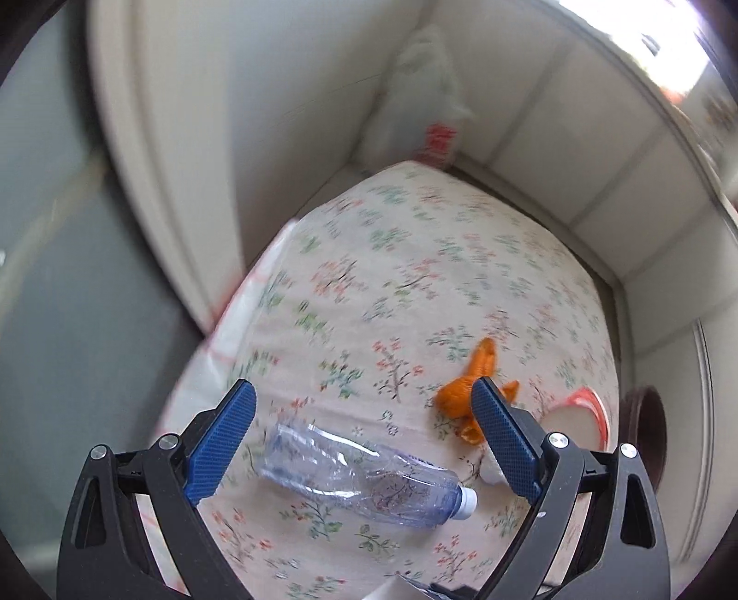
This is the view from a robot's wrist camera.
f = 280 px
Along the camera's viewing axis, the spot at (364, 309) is 28.8 cm out.
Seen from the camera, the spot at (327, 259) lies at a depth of 30.4 cm.
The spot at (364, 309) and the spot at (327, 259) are 6.9 cm apart.
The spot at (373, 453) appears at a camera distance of 22.8 cm.
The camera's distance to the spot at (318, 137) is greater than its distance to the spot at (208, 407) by 29.7 cm.
